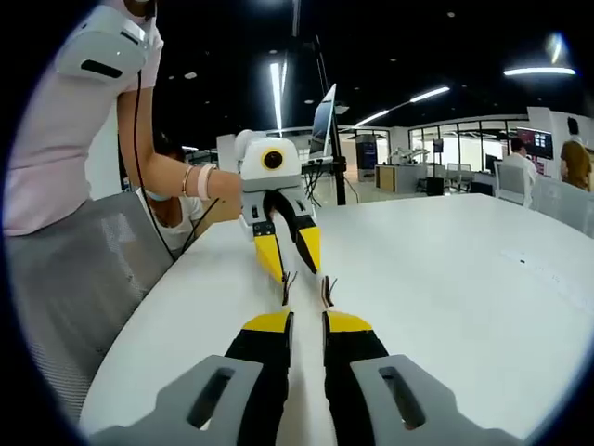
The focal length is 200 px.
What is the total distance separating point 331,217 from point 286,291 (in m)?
0.321

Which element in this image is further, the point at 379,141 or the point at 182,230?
the point at 379,141

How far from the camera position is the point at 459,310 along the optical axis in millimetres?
143

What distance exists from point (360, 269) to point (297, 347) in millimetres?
146

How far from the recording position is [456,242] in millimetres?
283

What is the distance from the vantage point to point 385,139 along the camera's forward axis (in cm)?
542.2

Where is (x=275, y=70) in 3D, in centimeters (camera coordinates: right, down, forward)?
(-45.5, -253.9, 239.9)

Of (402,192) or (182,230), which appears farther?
(402,192)

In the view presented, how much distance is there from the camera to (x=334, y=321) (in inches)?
3.72

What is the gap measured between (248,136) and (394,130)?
6.699 metres

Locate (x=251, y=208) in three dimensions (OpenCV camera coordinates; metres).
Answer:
(-0.061, -0.022, 0.228)

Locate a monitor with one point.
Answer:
(325,116)

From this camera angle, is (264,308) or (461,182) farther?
(461,182)

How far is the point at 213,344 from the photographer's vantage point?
0.149m

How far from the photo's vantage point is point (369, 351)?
2.60 inches

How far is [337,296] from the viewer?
20.9 cm

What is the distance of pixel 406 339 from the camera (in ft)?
0.441

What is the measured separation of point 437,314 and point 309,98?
5.075m
